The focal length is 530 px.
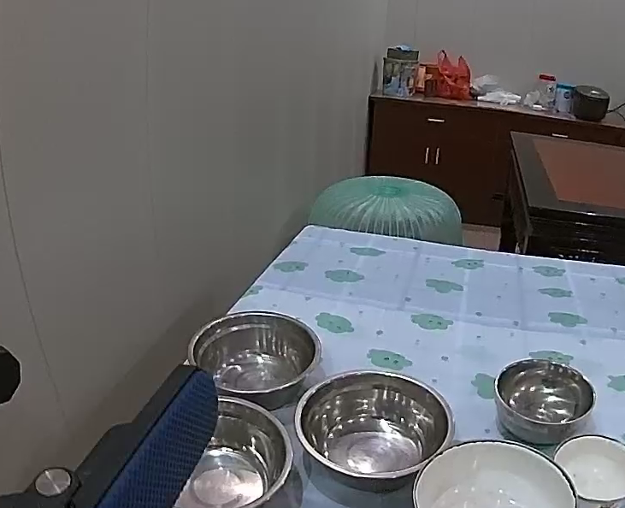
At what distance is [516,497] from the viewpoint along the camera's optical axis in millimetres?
500

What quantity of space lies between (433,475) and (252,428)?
0.688 feet

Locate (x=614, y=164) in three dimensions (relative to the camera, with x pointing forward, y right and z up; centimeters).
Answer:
(167.5, 109.7, 32.5)

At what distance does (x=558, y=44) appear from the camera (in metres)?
2.979

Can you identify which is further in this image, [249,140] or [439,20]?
[439,20]

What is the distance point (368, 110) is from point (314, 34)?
4.278ft

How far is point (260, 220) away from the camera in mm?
1685

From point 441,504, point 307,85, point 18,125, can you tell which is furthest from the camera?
point 307,85

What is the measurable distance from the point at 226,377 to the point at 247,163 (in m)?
0.911

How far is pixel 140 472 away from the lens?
93mm

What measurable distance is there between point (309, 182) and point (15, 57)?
1584 millimetres

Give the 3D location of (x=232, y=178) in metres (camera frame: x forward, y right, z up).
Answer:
(1.431, -0.226, 0.204)

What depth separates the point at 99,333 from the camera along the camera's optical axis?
3.084ft

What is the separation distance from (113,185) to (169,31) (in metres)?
0.341

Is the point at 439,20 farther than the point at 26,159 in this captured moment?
Yes

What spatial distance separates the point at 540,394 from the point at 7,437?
0.795 m

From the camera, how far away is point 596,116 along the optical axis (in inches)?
111.72

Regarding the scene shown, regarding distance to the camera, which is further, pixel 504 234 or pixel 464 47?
pixel 464 47

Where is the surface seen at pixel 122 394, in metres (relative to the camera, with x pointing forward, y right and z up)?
(1.021, -0.405, -0.290)

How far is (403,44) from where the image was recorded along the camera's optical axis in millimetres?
3274

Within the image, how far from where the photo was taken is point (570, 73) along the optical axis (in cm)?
303.1

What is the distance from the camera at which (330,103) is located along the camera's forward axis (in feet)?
7.469

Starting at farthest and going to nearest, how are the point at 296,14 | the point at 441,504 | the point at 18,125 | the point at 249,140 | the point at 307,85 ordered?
the point at 307,85 → the point at 296,14 → the point at 249,140 → the point at 18,125 → the point at 441,504
